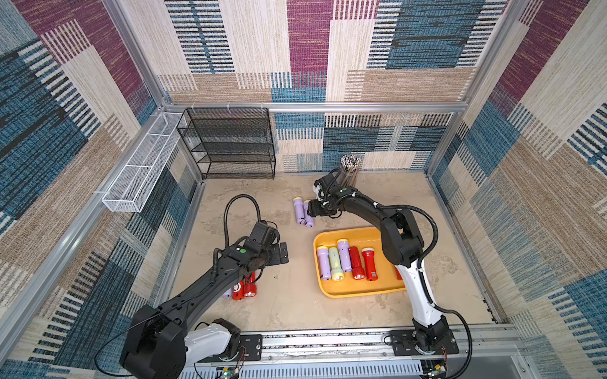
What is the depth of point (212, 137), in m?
1.086
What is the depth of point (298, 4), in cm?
70.8
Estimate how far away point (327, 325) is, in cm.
79.2
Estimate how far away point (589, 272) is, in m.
0.564
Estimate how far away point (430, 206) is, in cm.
110.8
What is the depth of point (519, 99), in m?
0.731
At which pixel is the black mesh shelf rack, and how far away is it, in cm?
(224, 141), 111.0 cm
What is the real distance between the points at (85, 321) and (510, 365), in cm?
120.2
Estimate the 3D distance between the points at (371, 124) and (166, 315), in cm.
98.6
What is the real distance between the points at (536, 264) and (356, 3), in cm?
92.4
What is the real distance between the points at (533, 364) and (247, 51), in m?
1.328
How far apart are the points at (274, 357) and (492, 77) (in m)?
1.186
